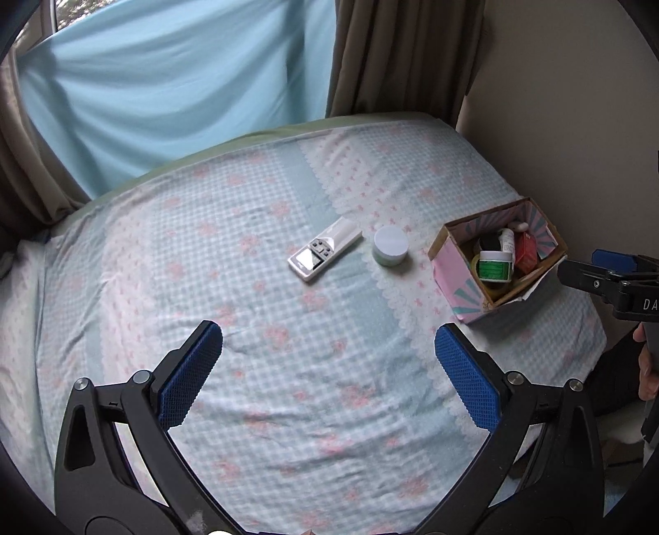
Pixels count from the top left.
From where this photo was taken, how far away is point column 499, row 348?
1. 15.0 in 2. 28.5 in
1

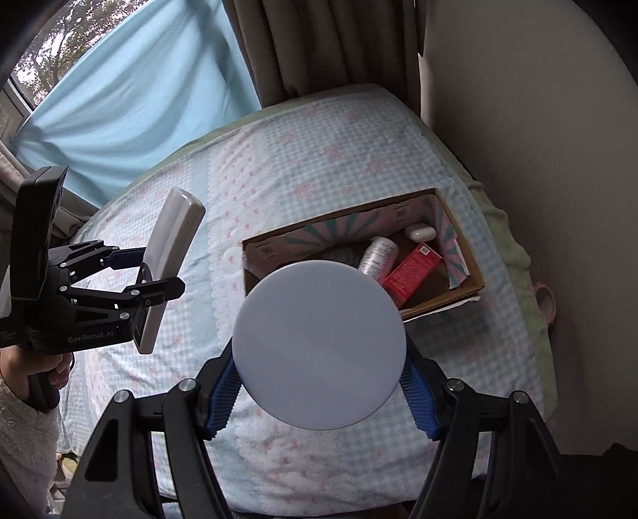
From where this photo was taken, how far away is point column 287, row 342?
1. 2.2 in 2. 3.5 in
2

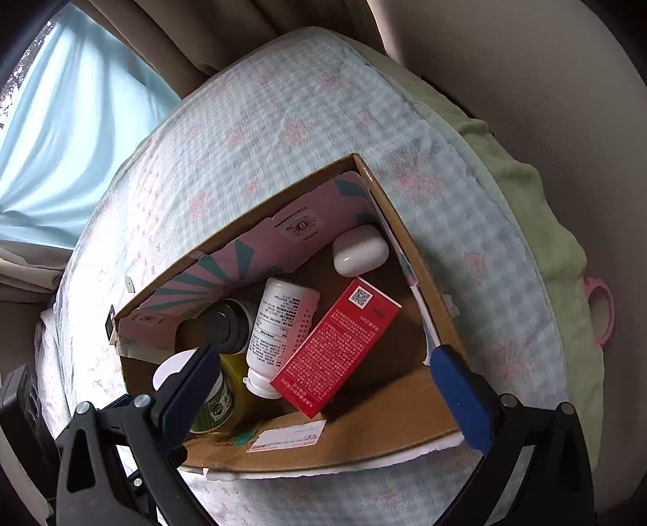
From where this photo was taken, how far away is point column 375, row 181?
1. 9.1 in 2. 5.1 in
2

